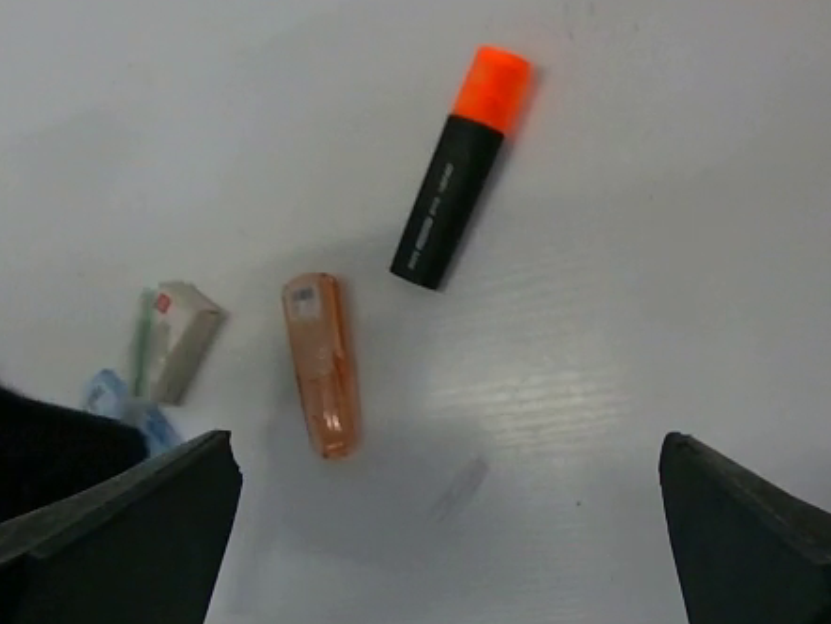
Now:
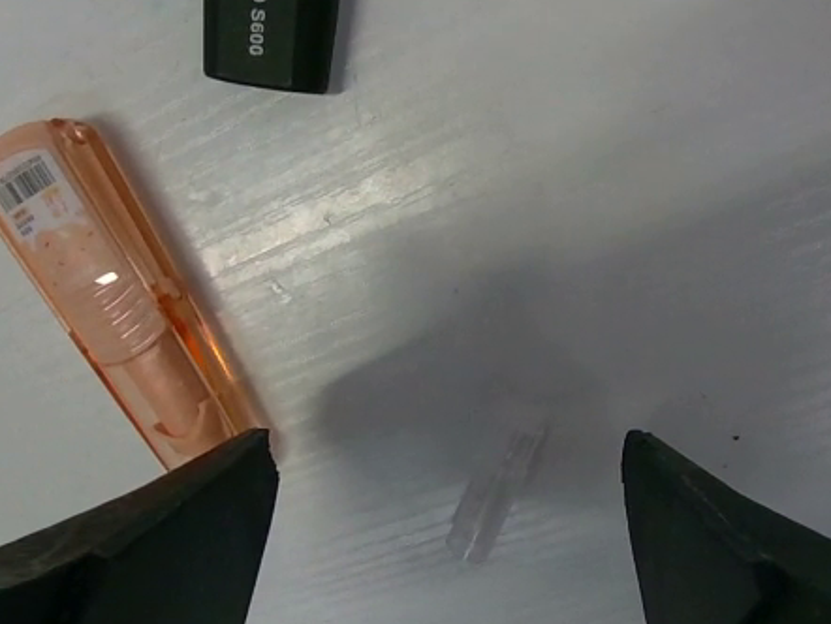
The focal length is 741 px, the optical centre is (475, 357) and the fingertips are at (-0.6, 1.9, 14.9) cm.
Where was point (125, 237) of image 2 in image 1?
[331, 328]
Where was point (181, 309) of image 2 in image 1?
[343, 366]
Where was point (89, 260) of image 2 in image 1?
[314, 333]
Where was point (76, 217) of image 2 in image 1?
[316, 314]
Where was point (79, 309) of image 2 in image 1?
[302, 352]
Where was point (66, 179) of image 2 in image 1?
[319, 298]
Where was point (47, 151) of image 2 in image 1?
[316, 284]
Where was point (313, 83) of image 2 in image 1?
[431, 284]
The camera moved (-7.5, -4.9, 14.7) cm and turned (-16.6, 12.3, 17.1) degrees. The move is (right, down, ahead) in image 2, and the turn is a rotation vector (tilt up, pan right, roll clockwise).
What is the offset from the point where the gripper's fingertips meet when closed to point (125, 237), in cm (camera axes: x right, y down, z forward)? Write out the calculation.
Same point in image 1: (331, 328)
Lens distortion: small
With the camera's turn undone = (331, 328) rotated by (16.6, -12.3, -17.1) degrees = (109, 173)
Shift in y = 173 - 237 = -64 px
Pixels from centre = 173 - 357 = -184 px
Depth = (focal length × move down - pixels from centre × move ahead) / shift = (741 × (-4.9) - (-184) × 14.7) / (-64) = (-3630.9 - (-2704.8)) / (-64) = -926.1 / (-64) = 14.5 cm
Right of the camera = (x - centre x) × depth / focal length = (125 - 475) × 14.5 / 741 = -6.8 cm
Down from the camera = (y - centre y) × depth / focal length = (237 - 357) × 14.5 / 741 = -2.3 cm
From the fingertips = (right, down, depth) - fingertips = (-6.8, -2.3, 14.5) - (-0.6, 1.9, 14.9) = (-6.2, -4.2, -0.4) cm
Between the fingers? no
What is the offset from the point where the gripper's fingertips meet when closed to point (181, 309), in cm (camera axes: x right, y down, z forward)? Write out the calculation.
Same point in image 1: (343, 366)
Lens distortion: small
With the camera's turn undone = (343, 366) rotated by (16.6, -12.3, -17.1) degrees = (139, 211)
Shift in y = 211 - 309 = -98 px
Pixels from centre = 211 - 357 = -146 px
Depth = (focal length × move down - pixels from centre × move ahead) / shift = (741 × (-4.9) - (-146) × 14.7) / (-98) = (-3630.9 - (-2146.2)) / (-98) = -1484.7 / (-98) = 15.2 cm
Right of the camera = (x - centre x) × depth / focal length = (181 - 475) × 15.2 / 741 = -6.0 cm
Down from the camera = (y - centre y) × depth / focal length = (309 - 357) × 15.2 / 741 = -1.0 cm
From the fingertips = (right, down, depth) - fingertips = (-6.0, -1.0, 15.2) - (-0.6, 1.9, 14.9) = (-5.4, -2.9, 0.3) cm
Between the fingers? no
